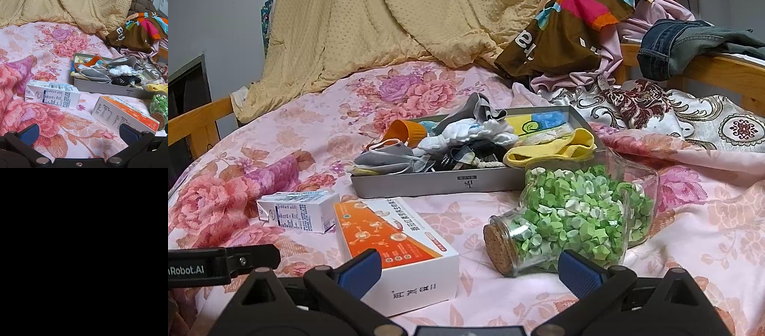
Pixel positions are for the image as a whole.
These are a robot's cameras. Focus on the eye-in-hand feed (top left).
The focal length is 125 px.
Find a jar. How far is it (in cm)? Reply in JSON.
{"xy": [167, 110], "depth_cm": 27.5}
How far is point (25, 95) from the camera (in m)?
0.234
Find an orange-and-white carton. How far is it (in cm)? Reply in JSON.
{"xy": [124, 114], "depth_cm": 20.6}
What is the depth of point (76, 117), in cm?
20.9
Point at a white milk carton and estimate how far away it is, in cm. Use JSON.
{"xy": [53, 94], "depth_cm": 24.4}
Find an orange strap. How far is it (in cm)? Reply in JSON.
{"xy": [97, 59], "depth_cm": 37.3}
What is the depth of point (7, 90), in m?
0.199
